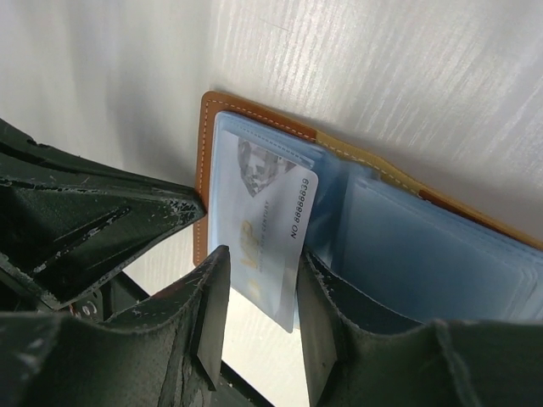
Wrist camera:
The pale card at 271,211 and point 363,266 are 4.1 centimetres apart.
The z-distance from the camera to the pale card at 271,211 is 13.5 centimetres.
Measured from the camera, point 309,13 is 11.4 centimetres away.
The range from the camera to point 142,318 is 7.1 centimetres.
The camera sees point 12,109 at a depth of 27.6 centimetres.
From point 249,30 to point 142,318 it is 11.1 centimetres.
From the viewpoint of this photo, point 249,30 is 12.9 centimetres away.
